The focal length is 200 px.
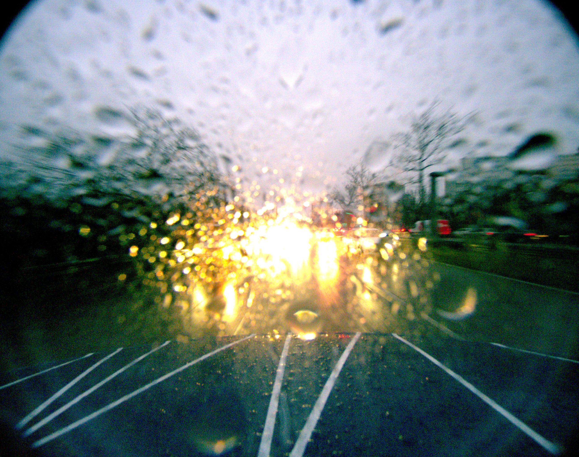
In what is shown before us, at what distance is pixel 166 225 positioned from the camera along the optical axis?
21.3 m

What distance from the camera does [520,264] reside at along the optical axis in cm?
782

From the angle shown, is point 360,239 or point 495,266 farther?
point 360,239

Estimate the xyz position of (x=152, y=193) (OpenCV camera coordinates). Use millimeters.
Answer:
(-10814, -2934, 15899)

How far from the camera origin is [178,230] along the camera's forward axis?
2161 cm

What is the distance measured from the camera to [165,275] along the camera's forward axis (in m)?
9.07

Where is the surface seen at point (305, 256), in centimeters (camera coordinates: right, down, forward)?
(91, 154, 1227)

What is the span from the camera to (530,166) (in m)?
17.7

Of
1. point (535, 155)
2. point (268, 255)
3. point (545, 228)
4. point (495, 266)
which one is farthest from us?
point (545, 228)

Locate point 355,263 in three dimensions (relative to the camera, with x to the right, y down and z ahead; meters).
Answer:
(3.64, 1.85, 11.42)

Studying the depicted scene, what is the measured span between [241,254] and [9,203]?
12.5 m

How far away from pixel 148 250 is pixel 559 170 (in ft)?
99.1

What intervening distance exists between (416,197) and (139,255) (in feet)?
202

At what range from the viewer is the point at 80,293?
17.4ft

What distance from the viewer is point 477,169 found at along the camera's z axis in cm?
1670

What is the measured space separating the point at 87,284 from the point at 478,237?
36.0 m

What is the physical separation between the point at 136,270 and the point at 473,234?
35.4 metres

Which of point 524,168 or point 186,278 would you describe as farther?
point 524,168

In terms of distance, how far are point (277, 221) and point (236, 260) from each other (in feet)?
201

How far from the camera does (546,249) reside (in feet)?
34.0

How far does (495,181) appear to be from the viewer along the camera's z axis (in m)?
16.7

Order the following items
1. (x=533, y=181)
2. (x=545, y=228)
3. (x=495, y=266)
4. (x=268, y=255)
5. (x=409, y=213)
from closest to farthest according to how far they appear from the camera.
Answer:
(x=495, y=266) < (x=268, y=255) < (x=533, y=181) < (x=545, y=228) < (x=409, y=213)

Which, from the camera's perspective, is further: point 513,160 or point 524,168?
point 524,168
